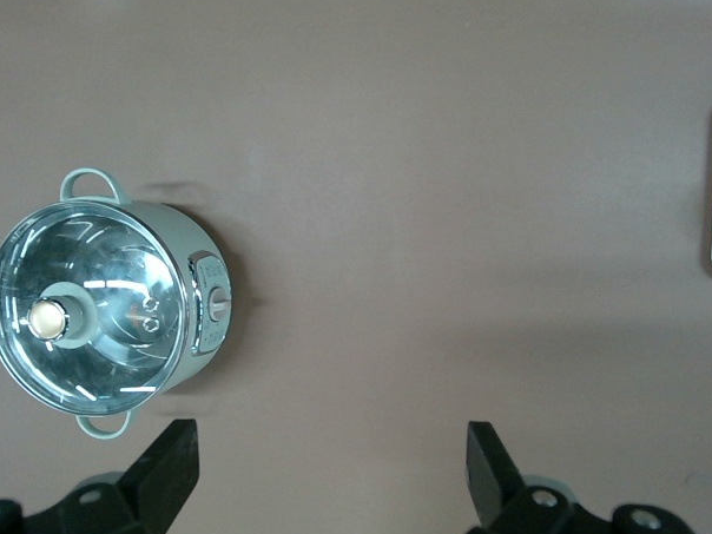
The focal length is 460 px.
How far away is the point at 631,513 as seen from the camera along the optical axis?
101 millimetres

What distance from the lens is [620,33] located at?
53.6 centimetres

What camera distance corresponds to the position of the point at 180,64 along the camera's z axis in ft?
1.996

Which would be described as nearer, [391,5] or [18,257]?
[18,257]

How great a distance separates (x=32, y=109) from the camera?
2.099 ft

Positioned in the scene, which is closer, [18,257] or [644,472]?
[18,257]

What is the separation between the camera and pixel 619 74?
21.22 inches

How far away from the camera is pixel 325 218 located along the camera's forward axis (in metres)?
0.599

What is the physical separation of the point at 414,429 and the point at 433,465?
0.180ft

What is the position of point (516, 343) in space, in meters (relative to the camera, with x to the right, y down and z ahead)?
(0.205, 0.098, 0.578)

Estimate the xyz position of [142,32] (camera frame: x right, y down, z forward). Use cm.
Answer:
(-28.6, -31.3, 61.2)

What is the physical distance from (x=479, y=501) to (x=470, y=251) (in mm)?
466

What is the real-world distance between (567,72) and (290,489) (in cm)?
65.4

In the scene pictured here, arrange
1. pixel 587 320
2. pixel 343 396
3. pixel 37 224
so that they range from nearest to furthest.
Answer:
pixel 37 224
pixel 587 320
pixel 343 396

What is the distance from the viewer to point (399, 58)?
572mm

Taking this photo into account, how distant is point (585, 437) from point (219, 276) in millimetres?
505

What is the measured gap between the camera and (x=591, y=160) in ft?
1.805

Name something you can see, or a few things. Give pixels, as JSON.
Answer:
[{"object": "pot", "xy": [104, 318]}]
